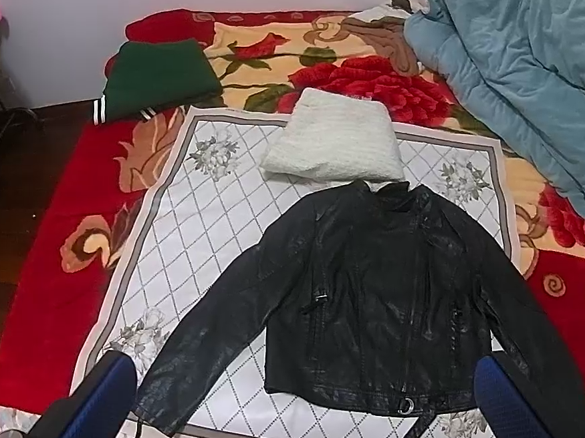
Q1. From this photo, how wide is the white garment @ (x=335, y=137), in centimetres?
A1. 26.7 cm

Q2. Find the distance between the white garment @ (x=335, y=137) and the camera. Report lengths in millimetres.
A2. 909 mm

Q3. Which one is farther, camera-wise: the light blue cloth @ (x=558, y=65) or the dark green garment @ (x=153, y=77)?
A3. the dark green garment

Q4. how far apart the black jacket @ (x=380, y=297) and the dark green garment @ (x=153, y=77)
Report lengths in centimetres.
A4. 88.1 cm

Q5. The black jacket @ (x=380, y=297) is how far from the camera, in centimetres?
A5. 77.3 cm

